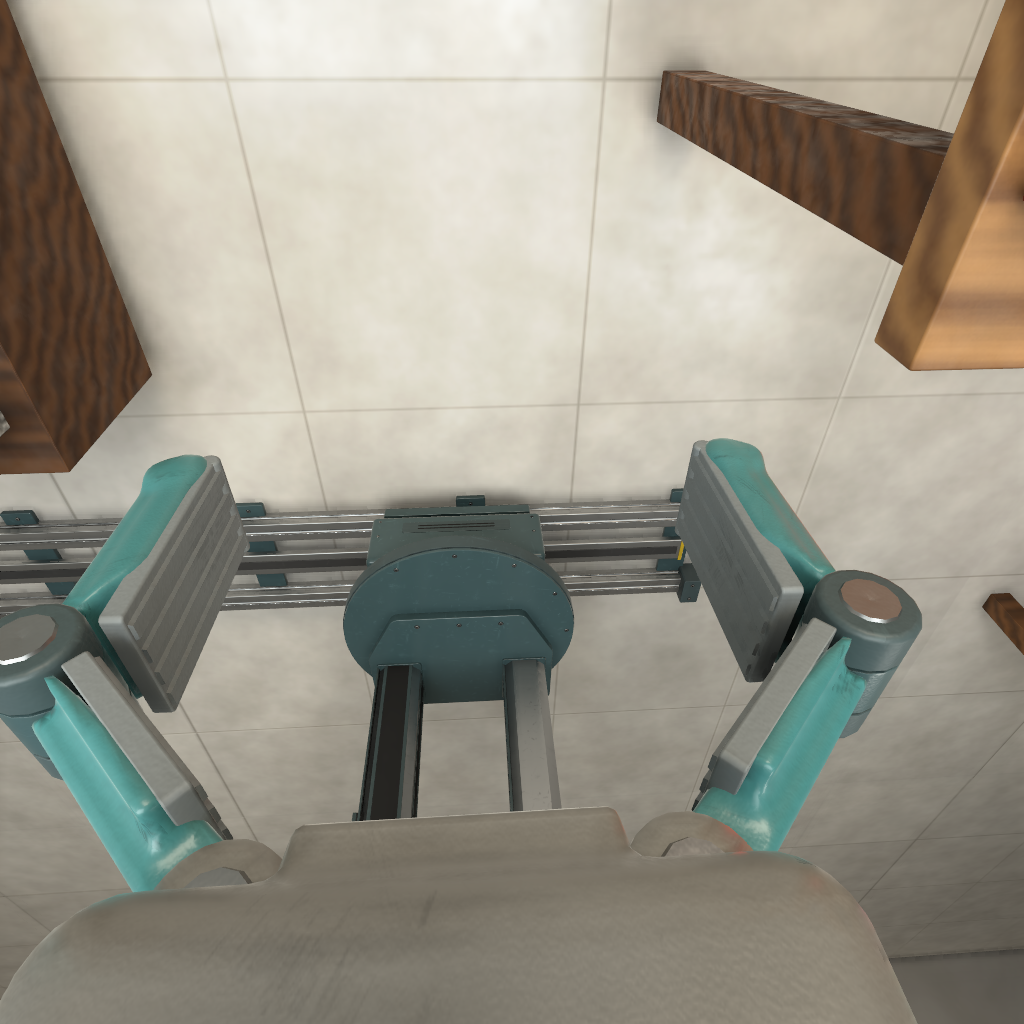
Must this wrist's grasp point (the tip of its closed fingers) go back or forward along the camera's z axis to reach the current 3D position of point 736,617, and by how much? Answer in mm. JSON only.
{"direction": "back", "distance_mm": 23}

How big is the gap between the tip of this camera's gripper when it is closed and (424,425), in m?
1.056

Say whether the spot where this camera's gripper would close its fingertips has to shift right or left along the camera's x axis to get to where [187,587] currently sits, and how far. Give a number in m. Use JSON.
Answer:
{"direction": "left", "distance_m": 0.047}

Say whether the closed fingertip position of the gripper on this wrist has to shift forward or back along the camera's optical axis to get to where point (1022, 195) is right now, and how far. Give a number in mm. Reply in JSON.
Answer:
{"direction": "forward", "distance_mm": 150}

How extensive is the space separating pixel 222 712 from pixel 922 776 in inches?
89.82

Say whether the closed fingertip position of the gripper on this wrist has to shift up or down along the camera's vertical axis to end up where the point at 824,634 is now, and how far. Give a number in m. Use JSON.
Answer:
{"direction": "down", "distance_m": 0.022}

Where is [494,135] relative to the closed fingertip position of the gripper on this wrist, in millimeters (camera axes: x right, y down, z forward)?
(-14, -527, 745)

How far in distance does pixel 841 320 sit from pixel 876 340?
83.7 centimetres

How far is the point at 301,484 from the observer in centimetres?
123.6

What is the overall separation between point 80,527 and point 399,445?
0.659 m

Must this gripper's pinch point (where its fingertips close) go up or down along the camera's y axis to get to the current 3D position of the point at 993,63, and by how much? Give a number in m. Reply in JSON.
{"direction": "up", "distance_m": 0.196}

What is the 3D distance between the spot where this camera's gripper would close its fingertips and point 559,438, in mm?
1082

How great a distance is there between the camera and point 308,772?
1904mm

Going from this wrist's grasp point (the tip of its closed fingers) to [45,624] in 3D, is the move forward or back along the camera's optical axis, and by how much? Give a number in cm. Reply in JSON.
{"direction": "back", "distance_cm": 4.7}

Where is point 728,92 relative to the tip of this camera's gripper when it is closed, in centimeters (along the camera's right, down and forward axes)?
(23.1, -42.3, 49.9)

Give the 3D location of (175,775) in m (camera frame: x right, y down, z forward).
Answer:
(-0.039, 0.031, 0.073)

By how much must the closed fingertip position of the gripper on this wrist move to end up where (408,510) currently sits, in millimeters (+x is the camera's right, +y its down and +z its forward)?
(-196, 1, 1108)

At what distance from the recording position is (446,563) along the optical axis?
3.494ft

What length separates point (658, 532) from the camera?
137.3 cm

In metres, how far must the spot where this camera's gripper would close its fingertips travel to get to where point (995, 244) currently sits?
0.318
